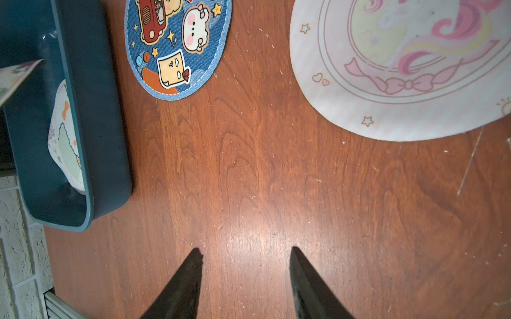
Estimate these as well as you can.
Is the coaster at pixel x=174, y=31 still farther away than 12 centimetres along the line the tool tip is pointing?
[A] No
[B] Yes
B

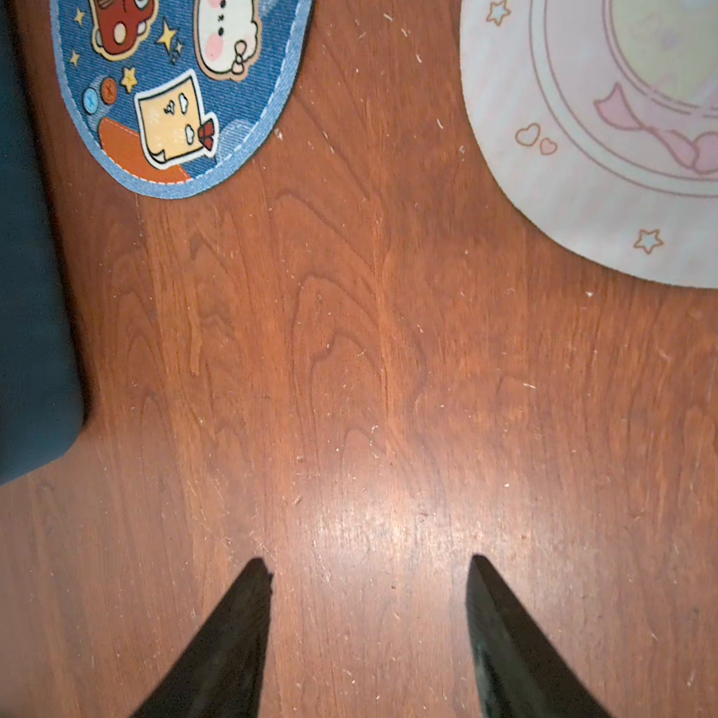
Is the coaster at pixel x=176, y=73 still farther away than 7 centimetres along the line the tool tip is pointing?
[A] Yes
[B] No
A

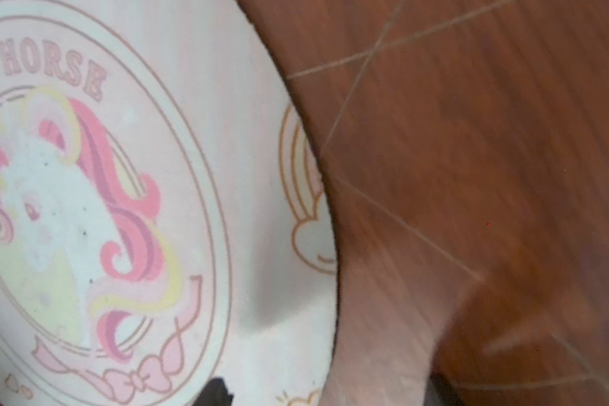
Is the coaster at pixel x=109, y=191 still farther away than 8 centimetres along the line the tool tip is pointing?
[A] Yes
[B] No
B

